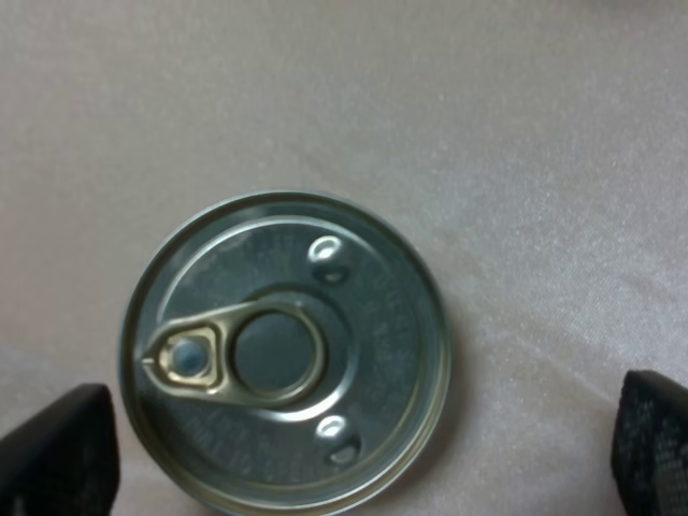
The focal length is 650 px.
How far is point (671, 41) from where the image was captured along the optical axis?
0.535 ft

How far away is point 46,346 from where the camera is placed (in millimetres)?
158

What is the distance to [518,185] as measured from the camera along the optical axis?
16.2cm

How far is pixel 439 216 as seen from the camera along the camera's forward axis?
0.529 ft

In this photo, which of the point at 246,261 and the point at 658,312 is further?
the point at 658,312

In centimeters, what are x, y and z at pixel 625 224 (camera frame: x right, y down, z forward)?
(6.9, -0.8, 16.3)

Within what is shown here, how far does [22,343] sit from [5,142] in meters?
0.048

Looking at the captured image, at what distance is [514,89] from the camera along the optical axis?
162 mm

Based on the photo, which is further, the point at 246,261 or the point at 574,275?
the point at 574,275

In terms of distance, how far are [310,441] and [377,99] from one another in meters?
0.082

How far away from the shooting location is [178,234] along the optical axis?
0.125m

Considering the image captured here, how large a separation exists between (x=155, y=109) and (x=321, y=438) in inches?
3.43

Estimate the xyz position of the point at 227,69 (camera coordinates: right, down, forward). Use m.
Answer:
(-0.029, -0.046, 0.159)

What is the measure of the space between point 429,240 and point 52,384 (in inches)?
3.83

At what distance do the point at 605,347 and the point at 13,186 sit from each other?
0.148 m

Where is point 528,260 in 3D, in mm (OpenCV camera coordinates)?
(45, 1, 162)

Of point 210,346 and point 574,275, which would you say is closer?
point 210,346

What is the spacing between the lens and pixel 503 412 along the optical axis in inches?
6.38

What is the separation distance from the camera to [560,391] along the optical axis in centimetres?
16.3

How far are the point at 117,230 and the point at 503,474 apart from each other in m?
0.111

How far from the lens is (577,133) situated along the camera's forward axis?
0.162 meters
